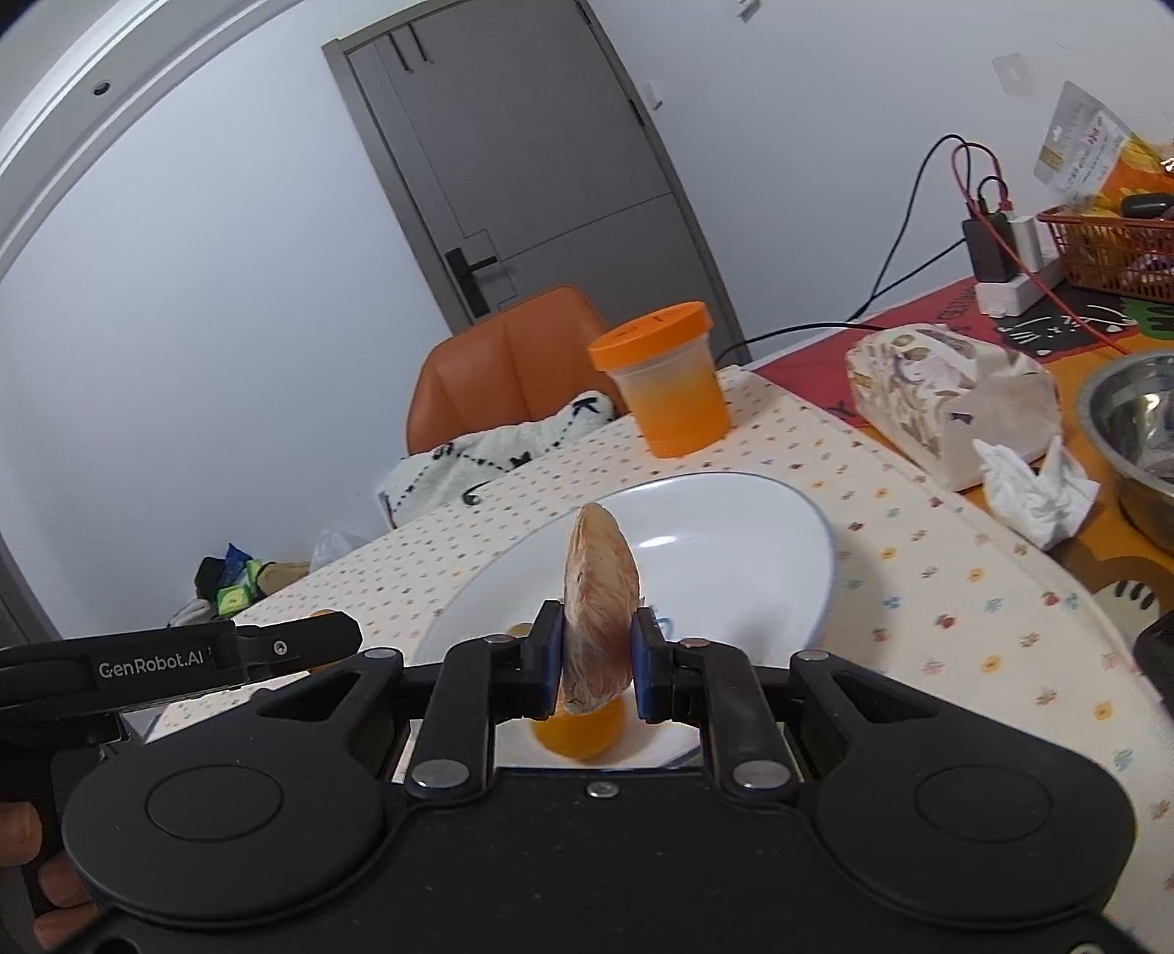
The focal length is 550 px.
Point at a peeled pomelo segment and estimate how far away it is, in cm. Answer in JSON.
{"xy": [601, 584], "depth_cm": 12.9}
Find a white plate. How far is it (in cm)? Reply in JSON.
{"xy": [735, 558], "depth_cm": 26.2}
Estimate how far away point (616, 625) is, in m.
0.125
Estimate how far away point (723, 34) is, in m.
0.886
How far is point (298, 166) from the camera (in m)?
1.375
